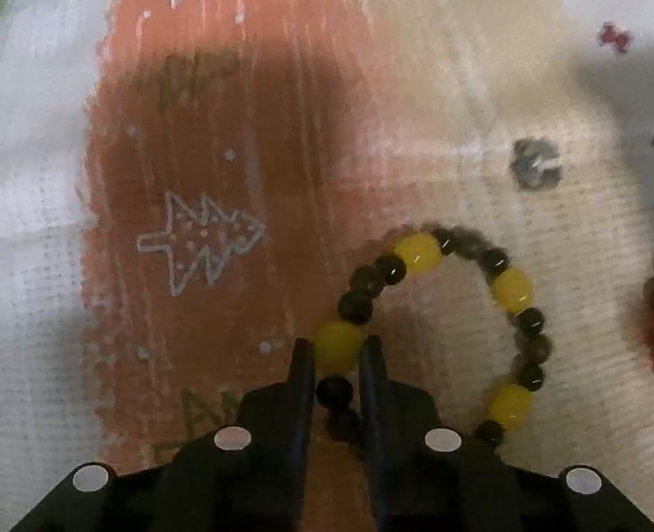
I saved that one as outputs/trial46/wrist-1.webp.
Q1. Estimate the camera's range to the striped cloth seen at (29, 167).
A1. 15 cm.

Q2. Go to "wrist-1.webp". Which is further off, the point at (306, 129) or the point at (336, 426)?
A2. The point at (306, 129).

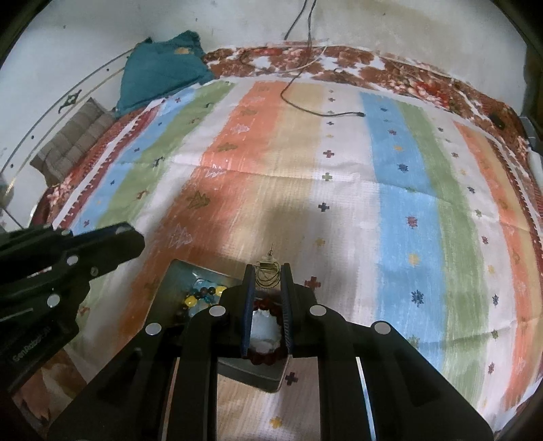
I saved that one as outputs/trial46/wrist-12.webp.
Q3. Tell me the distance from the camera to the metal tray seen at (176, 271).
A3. 20 cm.

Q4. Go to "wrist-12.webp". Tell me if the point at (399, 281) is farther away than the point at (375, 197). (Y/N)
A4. N.

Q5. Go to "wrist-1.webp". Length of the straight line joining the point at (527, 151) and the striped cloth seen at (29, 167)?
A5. 19 cm.

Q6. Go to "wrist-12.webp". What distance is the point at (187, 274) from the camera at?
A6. 22 cm.

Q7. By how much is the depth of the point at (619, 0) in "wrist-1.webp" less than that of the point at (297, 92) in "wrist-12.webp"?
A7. 32 cm.

